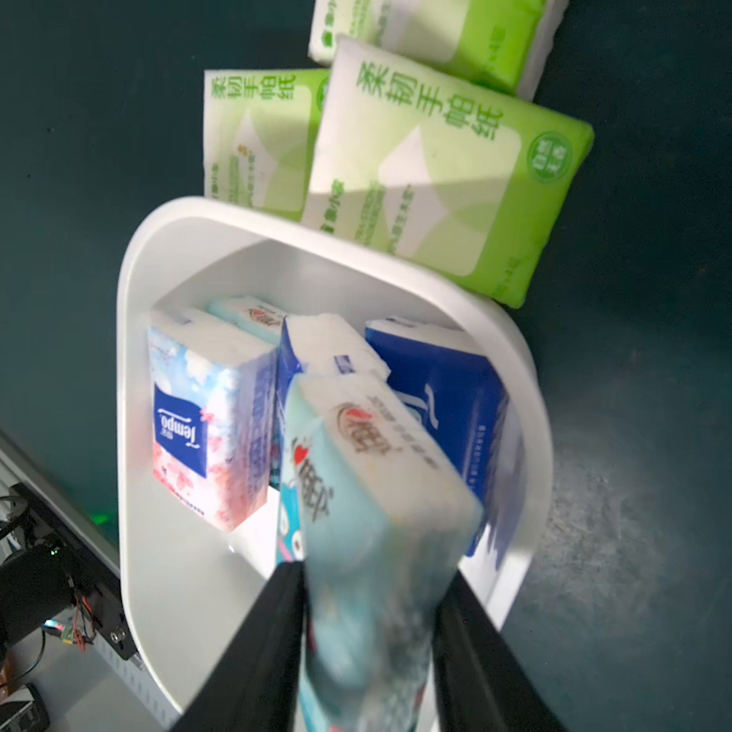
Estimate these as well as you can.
The real-world length of the pink pack at (207, 419) comes to approximately 0.081 m.
Measured in 3D, the distance from the storage box at (131, 355) to the green pack at (442, 172) is 0.135 m.
The distance from the dark blue pack at (442, 391) to the teal pack at (366, 483) is 0.069 m.
For the teal pack at (366, 483) versus the storage box at (131, 355), the deeper object is the storage box.
